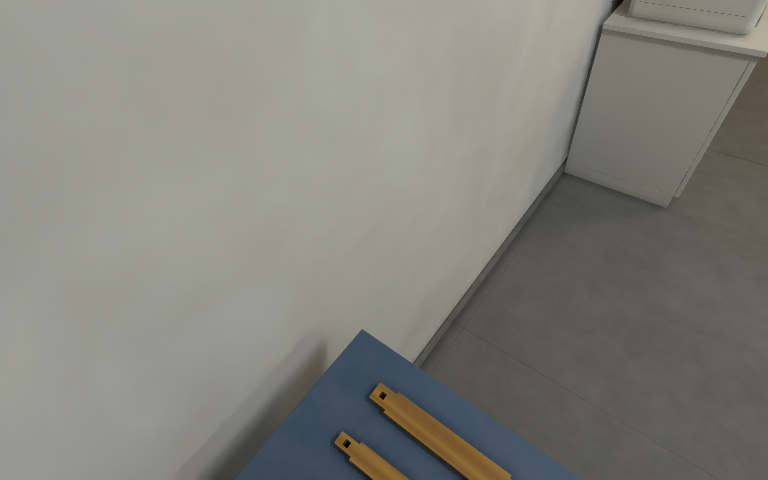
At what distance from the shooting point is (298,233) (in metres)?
0.705

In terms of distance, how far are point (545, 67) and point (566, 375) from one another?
1.031 metres

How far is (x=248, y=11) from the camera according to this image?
472mm

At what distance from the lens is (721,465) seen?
49.54 inches

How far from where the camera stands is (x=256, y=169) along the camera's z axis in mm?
576

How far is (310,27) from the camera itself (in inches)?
21.55

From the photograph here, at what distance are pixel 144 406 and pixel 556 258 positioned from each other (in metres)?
1.608

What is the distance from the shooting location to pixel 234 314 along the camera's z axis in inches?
26.18

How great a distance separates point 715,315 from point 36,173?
6.405 feet

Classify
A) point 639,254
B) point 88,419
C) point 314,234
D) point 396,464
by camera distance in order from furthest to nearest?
point 639,254 > point 314,234 > point 396,464 > point 88,419

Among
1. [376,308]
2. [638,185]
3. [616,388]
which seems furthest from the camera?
[638,185]

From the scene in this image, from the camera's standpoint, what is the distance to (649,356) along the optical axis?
1485 mm

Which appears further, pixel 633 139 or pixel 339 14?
pixel 633 139

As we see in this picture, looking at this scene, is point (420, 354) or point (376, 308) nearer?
point (376, 308)

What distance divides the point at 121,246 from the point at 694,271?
1.941m

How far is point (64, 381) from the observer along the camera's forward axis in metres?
0.486

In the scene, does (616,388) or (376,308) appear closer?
(376,308)

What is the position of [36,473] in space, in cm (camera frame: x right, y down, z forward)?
(-41.7, 28.1, 50.8)

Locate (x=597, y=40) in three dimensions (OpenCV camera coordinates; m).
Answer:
(0.827, -0.772, 1.636)

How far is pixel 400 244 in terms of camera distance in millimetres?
1028

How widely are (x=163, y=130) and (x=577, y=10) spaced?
4.404 feet

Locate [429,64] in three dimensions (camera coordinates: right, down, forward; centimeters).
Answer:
(8.6, -33.2, 79.8)

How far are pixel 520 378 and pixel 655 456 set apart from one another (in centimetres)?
43.8
